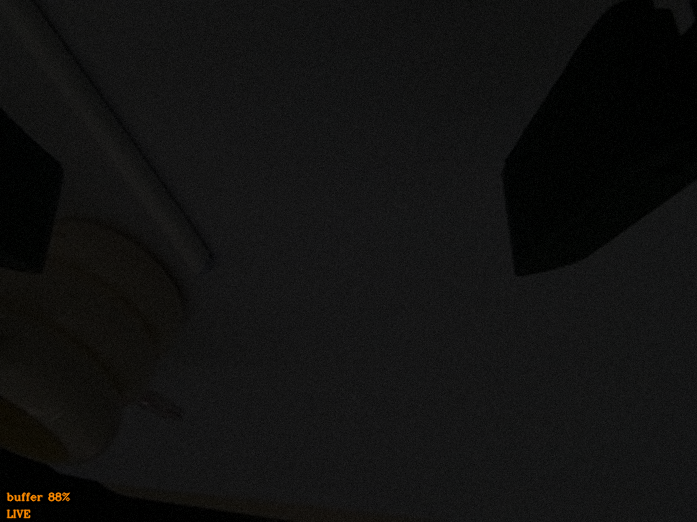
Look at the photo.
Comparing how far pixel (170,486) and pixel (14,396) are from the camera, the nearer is pixel (14,396).
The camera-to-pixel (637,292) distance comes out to 8 inches.
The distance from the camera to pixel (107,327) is 9 inches.
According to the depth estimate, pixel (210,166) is 8 inches from the camera.
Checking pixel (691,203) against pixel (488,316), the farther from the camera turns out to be pixel (488,316).
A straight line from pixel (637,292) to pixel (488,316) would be 2 inches long.
